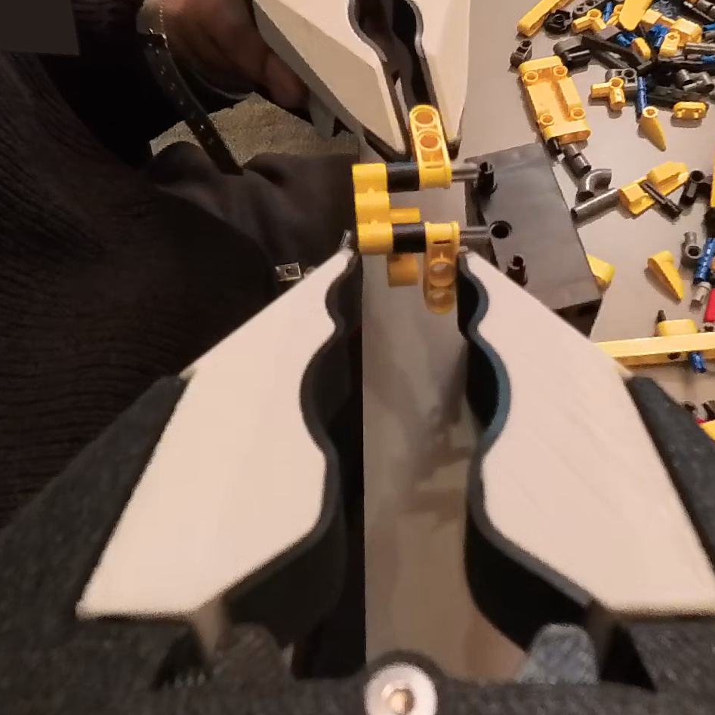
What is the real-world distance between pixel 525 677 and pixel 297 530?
1.15 inches

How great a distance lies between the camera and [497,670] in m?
0.213

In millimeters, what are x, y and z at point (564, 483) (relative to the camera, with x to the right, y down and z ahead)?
(27, 16, 76)

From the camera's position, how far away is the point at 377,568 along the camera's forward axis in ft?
0.770

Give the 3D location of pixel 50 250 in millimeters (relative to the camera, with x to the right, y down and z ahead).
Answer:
(-125, -46, 266)

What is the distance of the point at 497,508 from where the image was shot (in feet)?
0.244

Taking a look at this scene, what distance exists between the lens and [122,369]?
0.281m

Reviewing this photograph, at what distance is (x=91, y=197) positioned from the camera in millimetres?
291

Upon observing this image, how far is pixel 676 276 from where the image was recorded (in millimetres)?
252

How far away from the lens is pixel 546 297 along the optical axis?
0.152m

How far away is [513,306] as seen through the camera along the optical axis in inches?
4.35
